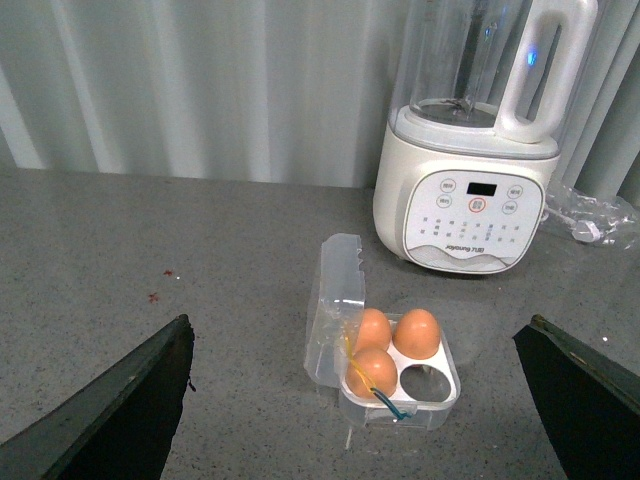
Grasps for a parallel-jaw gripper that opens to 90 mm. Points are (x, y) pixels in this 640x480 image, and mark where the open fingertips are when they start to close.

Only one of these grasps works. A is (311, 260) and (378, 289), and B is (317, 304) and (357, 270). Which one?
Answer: A

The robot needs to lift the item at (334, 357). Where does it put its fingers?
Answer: [[303, 279], [375, 293]]

